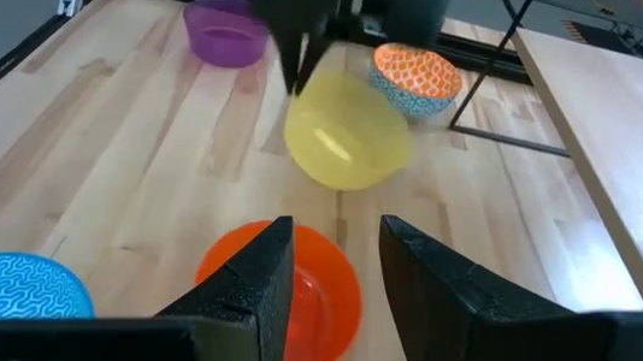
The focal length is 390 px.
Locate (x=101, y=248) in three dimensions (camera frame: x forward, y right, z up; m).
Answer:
(0.309, -0.176, -0.054)

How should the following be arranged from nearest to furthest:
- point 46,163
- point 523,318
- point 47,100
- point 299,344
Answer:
point 523,318 < point 299,344 < point 46,163 < point 47,100

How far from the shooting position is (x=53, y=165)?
1.149 ft

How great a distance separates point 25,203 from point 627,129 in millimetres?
491

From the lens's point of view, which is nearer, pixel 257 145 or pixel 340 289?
pixel 340 289

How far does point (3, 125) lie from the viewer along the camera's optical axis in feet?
1.202

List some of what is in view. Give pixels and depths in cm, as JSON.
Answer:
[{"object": "orange bowl", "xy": [417, 74], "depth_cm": 54.5}]

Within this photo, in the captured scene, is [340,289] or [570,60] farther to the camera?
[570,60]

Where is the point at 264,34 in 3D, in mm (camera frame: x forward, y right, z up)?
(544, -80, 205)

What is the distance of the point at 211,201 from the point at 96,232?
97 millimetres

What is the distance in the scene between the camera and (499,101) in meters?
0.593

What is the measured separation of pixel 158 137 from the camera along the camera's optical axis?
401mm

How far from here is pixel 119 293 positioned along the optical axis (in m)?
0.290

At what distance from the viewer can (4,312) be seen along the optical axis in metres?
0.211

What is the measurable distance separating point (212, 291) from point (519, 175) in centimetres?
49.4

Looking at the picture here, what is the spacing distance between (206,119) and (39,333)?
420 millimetres

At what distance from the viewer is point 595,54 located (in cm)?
40.8

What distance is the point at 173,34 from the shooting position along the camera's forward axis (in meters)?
0.534
